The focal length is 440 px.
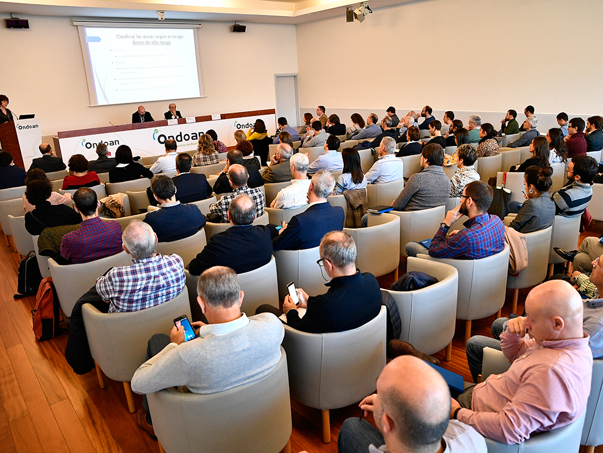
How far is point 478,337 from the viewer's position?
8.23 ft

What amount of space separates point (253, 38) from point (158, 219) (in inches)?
501

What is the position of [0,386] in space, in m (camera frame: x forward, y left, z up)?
(3.16, 2.13, -1.13)

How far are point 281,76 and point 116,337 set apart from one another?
14.8 metres

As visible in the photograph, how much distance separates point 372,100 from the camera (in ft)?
46.3

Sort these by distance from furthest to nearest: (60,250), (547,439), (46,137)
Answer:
(46,137)
(60,250)
(547,439)

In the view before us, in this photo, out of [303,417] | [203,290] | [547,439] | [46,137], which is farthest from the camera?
[46,137]

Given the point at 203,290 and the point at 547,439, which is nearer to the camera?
the point at 547,439

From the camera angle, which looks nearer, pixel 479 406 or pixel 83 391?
pixel 479 406

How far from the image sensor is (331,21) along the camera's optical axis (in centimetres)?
1454

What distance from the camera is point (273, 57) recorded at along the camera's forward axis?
1547 cm

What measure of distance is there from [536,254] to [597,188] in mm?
2345

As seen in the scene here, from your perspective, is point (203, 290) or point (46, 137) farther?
point (46, 137)

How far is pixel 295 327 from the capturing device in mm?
2328

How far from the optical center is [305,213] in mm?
3401

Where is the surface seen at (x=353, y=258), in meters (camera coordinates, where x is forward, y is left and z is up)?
(2.28, -0.27, -0.17)

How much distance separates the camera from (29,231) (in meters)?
4.13

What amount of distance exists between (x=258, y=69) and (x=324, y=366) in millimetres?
14324

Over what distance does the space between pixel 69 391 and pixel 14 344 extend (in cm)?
99

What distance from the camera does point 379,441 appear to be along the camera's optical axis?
5.28 feet

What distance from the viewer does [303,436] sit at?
255 cm

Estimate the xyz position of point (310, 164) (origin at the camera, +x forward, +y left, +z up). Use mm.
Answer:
(6745, -144, 959)

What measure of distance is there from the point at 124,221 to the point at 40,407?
70.0 inches
